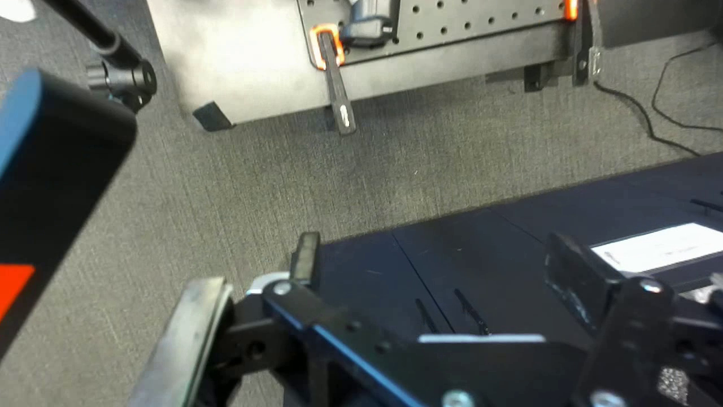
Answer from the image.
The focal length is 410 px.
What depth would a depth sensor at the camera report for the surface at (x=631, y=174) in cm? Leave out the unit.
=> 135.2
In this image, which is closer: the surface at (x=201, y=254) or the surface at (x=35, y=77)?
=> surface at (x=35, y=77)
How far does the surface at (x=192, y=96) lie from the point of view of this shot in cm? Leave out the unit.
=> 42.3
I'd like the distance from the camera to the surface at (x=368, y=160). I need it in cm. Leave out the unit.
=> 132.5
Is the surface at (x=515, y=20) more than 31 centimeters from where the picture was taken? (yes/no)
=> Yes.
How far is the surface at (x=323, y=60) from me, looking through this camera in cm? Leave out the unit.
=> 41.7
What is the true 3D distance from the surface at (x=35, y=77) to the surface at (x=631, y=174) in cm? Leave out the unit.
=> 156.8
